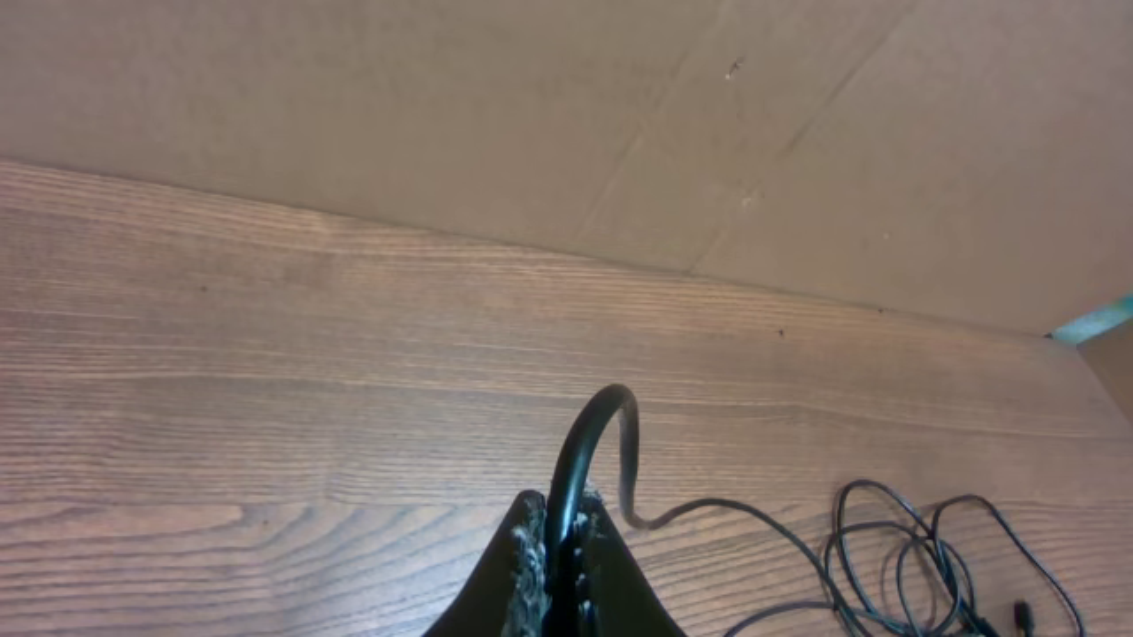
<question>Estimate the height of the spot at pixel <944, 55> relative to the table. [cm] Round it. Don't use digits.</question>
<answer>Twenty-nine centimetres.</answer>
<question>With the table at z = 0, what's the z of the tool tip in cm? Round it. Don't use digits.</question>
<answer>Thirty-one centimetres.</answer>
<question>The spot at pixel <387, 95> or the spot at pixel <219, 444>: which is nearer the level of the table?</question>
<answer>The spot at pixel <219, 444>.</answer>
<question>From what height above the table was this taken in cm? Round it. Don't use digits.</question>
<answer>Forty centimetres.</answer>
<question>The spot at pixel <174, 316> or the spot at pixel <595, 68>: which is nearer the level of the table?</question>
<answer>The spot at pixel <174, 316>.</answer>
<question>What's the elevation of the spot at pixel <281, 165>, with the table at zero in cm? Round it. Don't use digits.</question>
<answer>Four centimetres.</answer>
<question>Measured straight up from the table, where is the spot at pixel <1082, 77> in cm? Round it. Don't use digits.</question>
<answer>Thirty-two centimetres.</answer>
